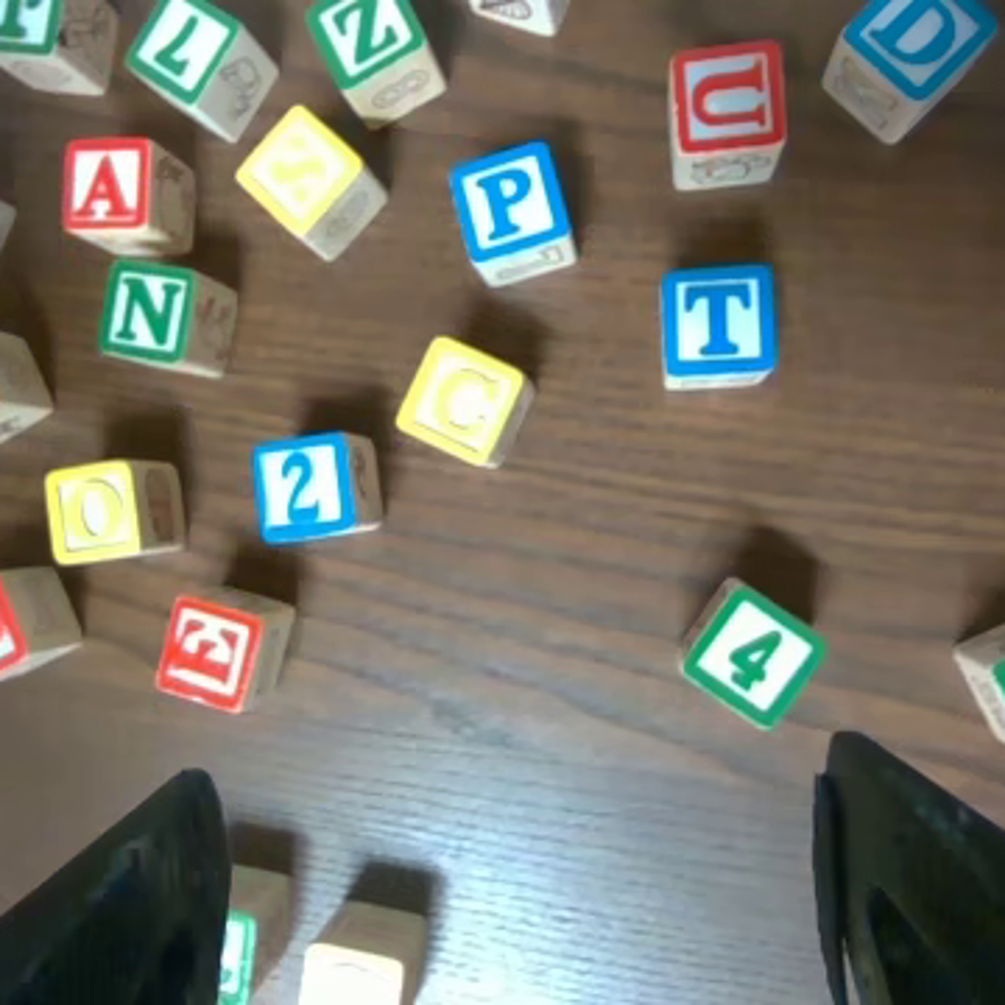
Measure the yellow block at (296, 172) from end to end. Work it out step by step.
Real span: about 2.9 cm
Edges: (266, 205), (333, 134)
Span in the image = sqrt((333 - 266)^2 + (205 - 134)^2) = 98 px
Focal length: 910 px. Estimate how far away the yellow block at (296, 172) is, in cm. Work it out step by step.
Distance from the camera = focal length * real span / span in the image = 910 * 2.9 / 98 = 26.9 cm
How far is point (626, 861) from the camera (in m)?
0.28
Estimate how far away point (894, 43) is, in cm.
24.4
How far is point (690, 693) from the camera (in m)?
0.28
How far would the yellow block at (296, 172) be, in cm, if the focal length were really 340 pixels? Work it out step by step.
Distance from the camera = focal length * real span / span in the image = 340 * 2.9 / 98 = 10.1 cm
